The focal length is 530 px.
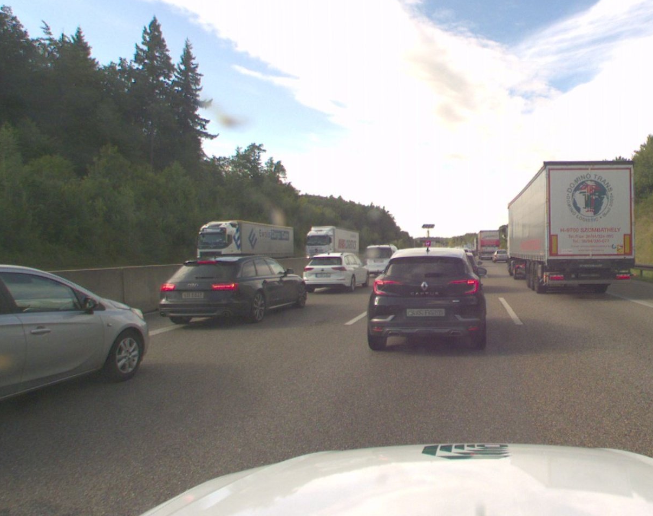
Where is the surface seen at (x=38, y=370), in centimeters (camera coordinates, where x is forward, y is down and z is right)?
(594, 105, -262)

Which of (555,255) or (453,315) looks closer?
(453,315)

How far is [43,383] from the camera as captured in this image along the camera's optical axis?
19.5ft

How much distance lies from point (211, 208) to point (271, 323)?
69.0 metres

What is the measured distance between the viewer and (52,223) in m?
46.1

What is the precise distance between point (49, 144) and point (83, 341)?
72.3m

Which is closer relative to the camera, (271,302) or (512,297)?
(271,302)

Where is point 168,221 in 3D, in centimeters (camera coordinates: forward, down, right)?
(5825, -372, -1479)

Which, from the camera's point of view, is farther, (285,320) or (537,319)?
(285,320)

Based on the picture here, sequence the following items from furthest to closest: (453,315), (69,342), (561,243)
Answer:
(561,243) → (453,315) → (69,342)

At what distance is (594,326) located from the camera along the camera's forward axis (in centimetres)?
911

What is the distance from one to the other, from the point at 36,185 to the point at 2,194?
3.20 metres

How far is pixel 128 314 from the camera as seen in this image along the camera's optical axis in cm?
717

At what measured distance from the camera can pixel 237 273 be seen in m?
11.6

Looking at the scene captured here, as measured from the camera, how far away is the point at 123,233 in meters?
56.4

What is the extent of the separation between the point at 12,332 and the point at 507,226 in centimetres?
2706

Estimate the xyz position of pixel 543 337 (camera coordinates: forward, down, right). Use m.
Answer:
(8.26, 1.33, 3.67)

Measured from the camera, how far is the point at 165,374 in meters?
7.51

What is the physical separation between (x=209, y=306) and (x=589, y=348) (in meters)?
7.23

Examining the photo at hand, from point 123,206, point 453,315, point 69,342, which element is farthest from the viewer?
point 123,206

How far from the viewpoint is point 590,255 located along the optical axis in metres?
13.5

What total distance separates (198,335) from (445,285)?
5207 mm

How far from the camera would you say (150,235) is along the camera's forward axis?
5455cm
